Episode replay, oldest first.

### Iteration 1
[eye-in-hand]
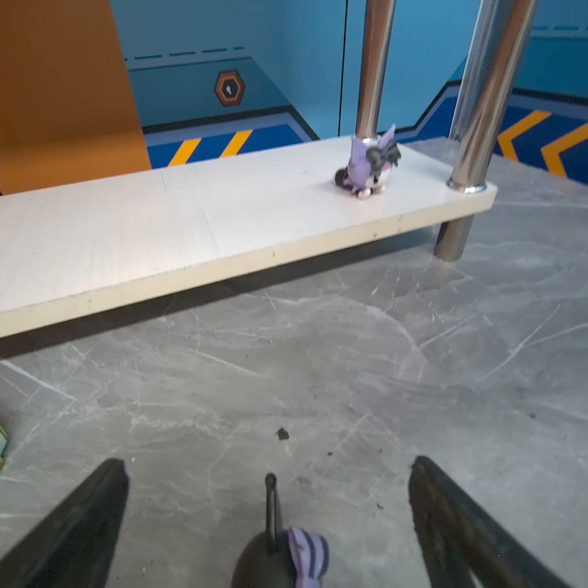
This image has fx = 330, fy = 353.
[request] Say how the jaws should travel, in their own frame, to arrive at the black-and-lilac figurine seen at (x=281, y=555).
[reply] Right by 6 millimeters, down by 36 millimeters, back by 1 millimeter.

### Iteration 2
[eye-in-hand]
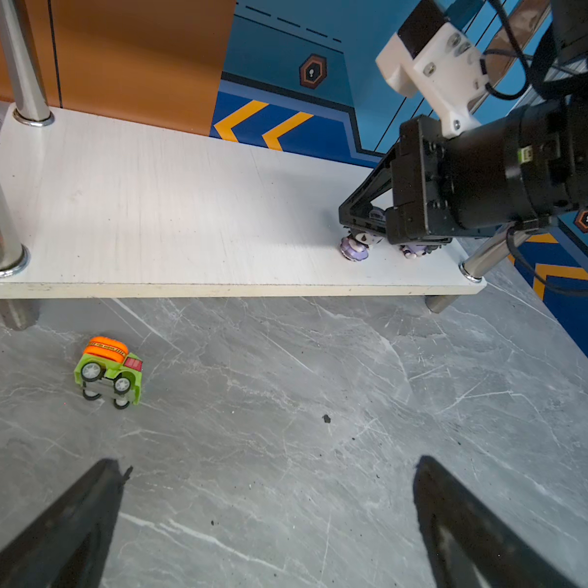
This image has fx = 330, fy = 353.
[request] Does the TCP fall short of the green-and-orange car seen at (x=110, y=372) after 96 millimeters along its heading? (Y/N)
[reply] Y.

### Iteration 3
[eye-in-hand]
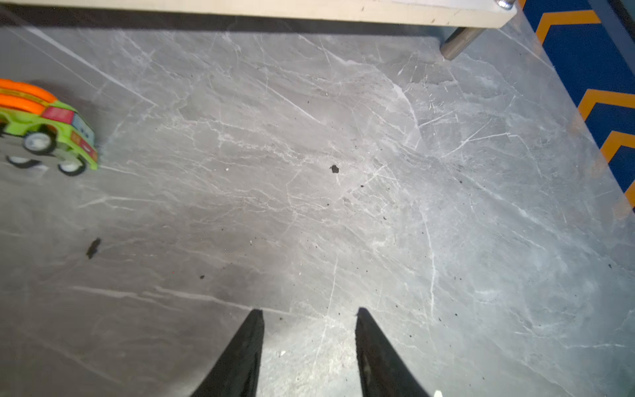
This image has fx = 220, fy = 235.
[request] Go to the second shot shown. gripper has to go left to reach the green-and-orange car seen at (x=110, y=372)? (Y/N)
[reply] Y.
